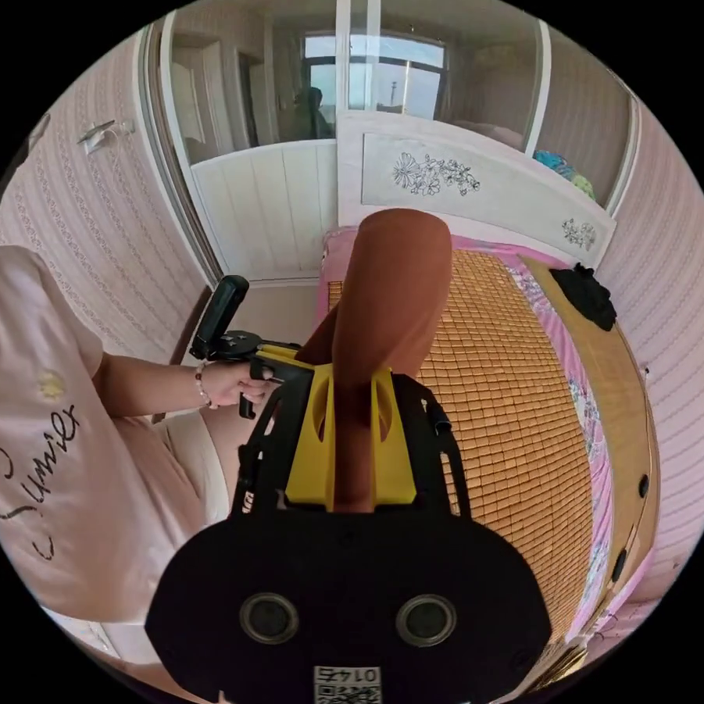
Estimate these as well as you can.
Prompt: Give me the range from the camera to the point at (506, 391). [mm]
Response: 499 millimeters.

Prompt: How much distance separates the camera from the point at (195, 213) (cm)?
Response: 86.2 centimeters.

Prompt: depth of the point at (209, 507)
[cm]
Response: 30.1 centimeters.

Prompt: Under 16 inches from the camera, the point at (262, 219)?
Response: Nope.

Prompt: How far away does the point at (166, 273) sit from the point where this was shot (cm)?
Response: 89.3 centimeters.

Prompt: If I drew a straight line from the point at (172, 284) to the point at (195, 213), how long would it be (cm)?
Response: 40.3 centimeters.

